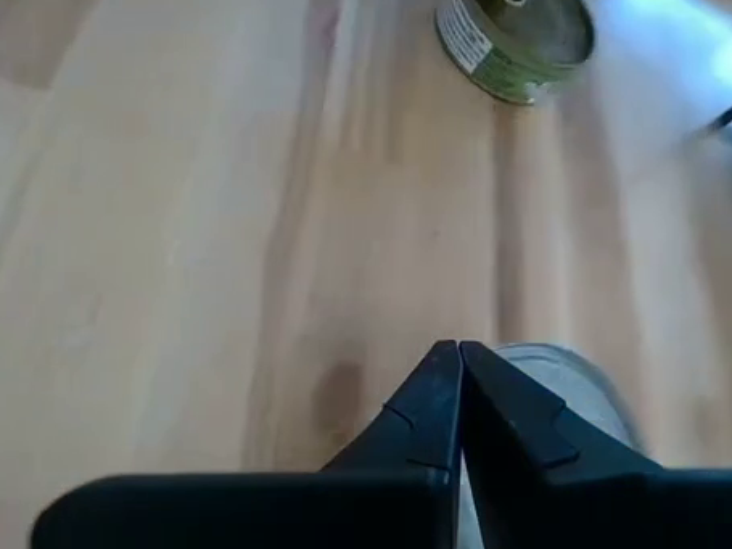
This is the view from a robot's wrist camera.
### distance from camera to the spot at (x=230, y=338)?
178 millimeters

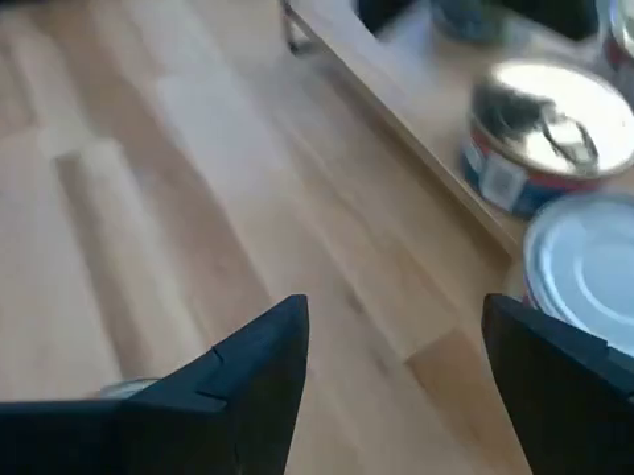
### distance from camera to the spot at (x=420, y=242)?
269 millimeters

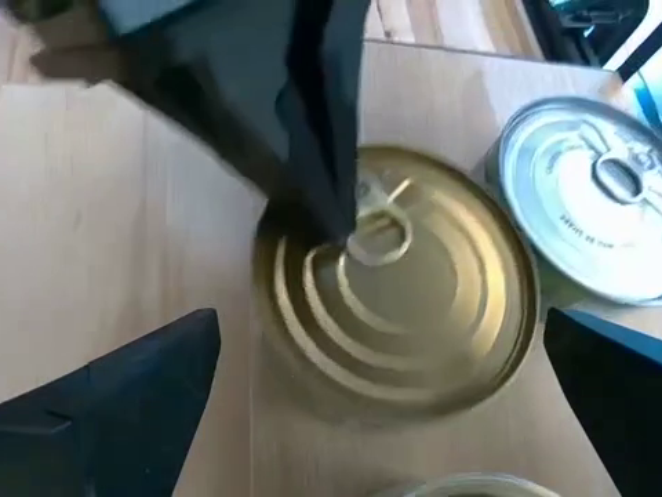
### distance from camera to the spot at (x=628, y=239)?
151 millimeters

